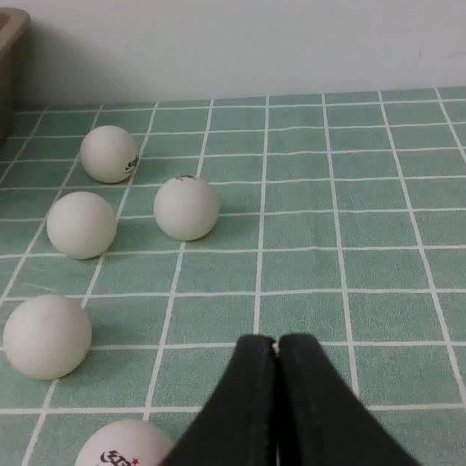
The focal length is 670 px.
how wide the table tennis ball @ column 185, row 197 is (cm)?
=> 3.9
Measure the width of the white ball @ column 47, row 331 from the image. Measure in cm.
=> 4.0
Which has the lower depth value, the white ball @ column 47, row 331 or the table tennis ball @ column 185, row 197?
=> white ball
